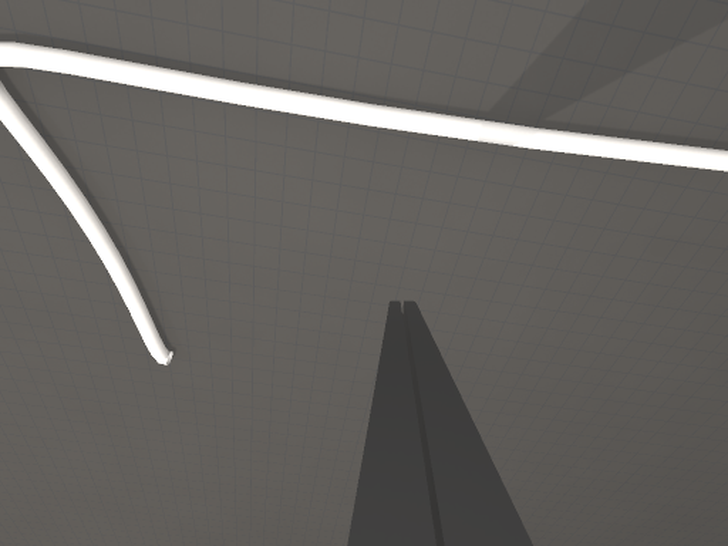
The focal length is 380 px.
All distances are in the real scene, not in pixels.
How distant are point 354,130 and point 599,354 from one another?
15.4 centimetres

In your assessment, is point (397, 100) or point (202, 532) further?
point (202, 532)

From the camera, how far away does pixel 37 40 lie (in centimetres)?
11.5

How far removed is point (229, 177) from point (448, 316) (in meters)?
0.107

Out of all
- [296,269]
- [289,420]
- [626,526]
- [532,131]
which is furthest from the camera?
[626,526]

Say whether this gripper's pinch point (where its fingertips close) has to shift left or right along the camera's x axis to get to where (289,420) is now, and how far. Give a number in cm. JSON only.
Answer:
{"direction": "left", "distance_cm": 5.0}

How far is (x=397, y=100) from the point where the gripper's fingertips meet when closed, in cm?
7.2

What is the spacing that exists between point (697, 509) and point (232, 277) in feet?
1.106

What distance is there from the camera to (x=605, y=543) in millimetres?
288

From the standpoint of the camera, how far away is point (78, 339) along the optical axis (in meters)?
0.182

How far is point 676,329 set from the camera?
0.568ft

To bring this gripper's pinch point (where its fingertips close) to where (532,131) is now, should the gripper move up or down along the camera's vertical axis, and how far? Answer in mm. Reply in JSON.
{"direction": "up", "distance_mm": 55}

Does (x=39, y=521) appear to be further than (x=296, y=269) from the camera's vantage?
Yes

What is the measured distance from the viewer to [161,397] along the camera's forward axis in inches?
8.03

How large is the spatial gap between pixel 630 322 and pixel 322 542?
0.268 metres

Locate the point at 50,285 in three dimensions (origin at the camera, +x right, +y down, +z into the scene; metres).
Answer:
(-0.135, 0.005, 0.165)

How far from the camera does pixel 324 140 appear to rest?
0.427 ft

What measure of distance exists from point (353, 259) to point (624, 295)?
0.383 ft

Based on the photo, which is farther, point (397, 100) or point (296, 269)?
point (296, 269)

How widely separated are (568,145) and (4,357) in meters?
0.265

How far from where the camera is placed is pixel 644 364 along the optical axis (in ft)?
0.609

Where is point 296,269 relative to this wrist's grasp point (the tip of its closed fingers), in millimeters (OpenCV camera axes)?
(-37, -11, 66)

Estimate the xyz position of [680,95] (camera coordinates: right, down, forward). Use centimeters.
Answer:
(10.0, -5.6, 12.1)

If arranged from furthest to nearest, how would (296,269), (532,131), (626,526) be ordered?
(626,526)
(296,269)
(532,131)

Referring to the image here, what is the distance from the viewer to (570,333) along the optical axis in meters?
0.175

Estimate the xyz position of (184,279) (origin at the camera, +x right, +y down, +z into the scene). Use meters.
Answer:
(-0.076, 0.003, 0.162)

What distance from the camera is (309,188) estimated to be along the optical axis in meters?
0.139
